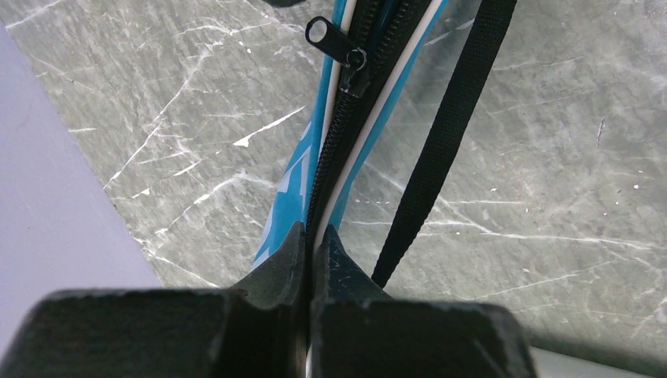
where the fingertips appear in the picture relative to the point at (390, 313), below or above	above
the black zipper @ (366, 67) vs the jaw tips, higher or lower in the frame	higher
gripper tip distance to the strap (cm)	18.6
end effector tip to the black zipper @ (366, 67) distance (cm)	7.6
